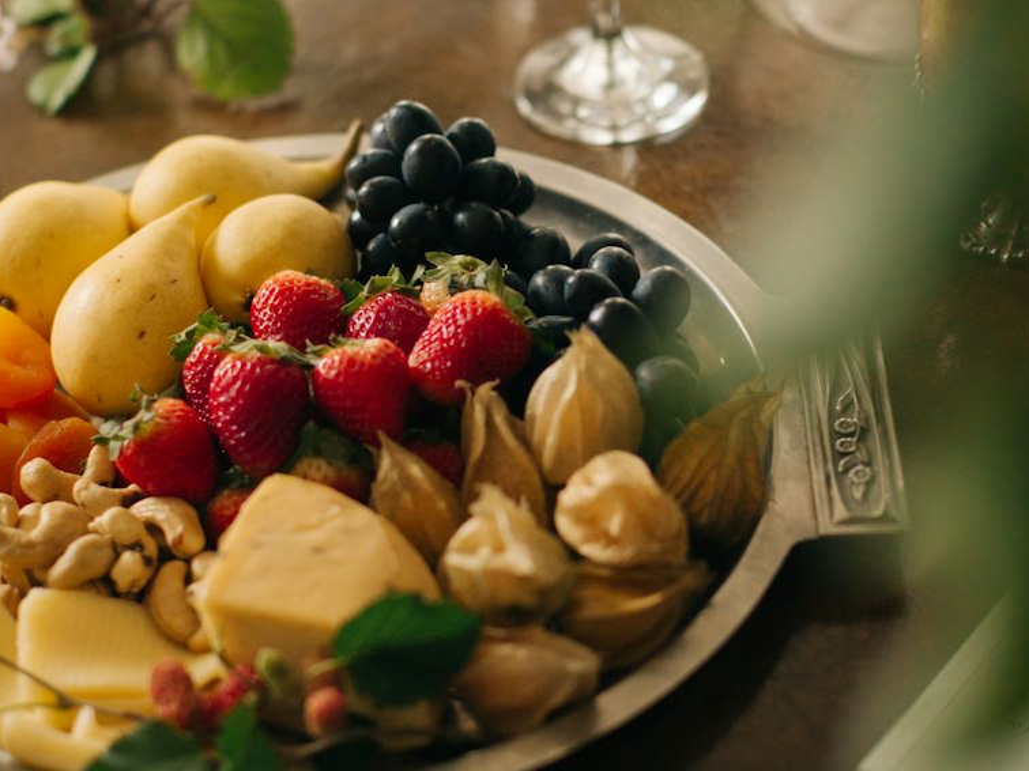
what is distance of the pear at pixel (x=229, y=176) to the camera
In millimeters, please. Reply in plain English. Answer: Its depth is about 785 millimeters.
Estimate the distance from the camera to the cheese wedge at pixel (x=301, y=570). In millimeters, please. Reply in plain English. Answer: Roughly 649 millimeters from the viewpoint.
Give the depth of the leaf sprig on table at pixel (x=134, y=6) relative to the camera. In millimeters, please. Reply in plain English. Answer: It's roughly 927 millimeters from the lens.
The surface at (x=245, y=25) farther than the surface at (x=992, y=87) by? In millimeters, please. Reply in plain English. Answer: It's 504 millimeters deeper.
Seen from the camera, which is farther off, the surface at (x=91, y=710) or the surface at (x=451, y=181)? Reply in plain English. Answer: The surface at (x=451, y=181), I'd say.
